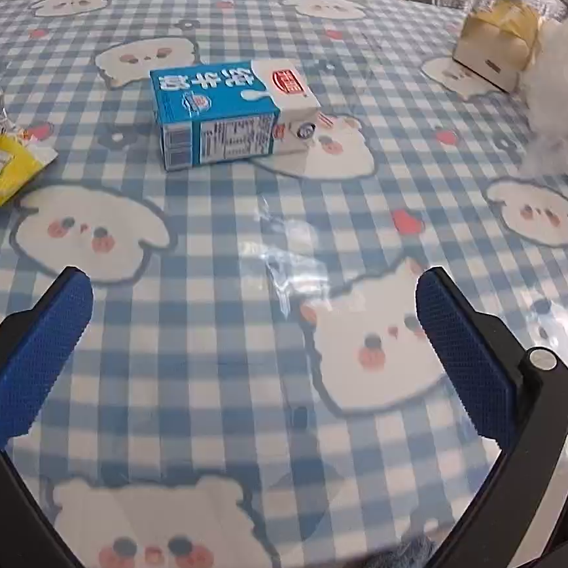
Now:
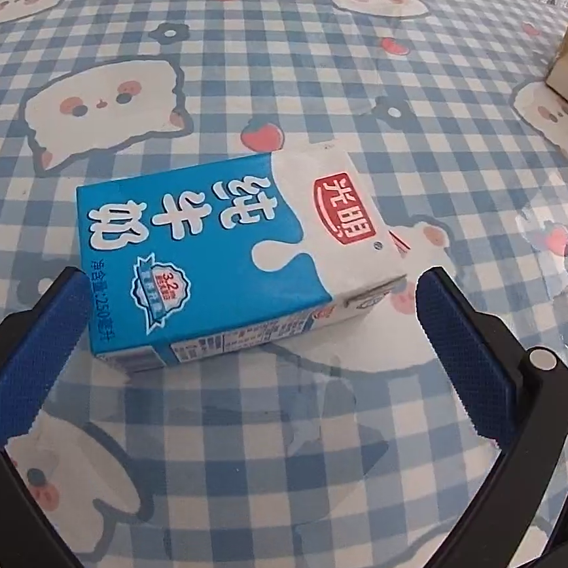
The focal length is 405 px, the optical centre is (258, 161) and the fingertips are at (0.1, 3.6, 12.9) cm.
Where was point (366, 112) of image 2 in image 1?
[312, 66]
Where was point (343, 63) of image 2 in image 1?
[299, 43]
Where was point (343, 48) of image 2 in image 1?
[300, 35]
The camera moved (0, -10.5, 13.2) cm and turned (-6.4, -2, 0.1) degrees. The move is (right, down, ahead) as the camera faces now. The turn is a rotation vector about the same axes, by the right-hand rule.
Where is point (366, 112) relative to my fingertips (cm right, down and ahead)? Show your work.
Same point in image 1: (312, 66)
Lens distortion: small
With the camera's turn undone = (312, 66) rotated by (6.4, 2, -0.1) degrees = (328, 16)
Disparity in y = 16 - 112 = -96 px
Pixels from centre = 16 - 161 = -145 px
Depth = (focal length * move down - pixels from centre * move ahead) / disparity = (405 * (-10.5) - (-145) * 13.2) / (-96) = (-4252.5 - (-1914)) / (-96) = -2338.5 / (-96) = 24.4 cm
Right of the camera ~ 6.7 cm
Down from the camera ~ -3.1 cm
From the fingertips = (right, down, depth) - fingertips = (6.7, -3.1, 24.4) - (0.1, 3.6, 12.9) = (6.6, -6.7, 11.5) cm
Would the fingertips close on that exact spot? no
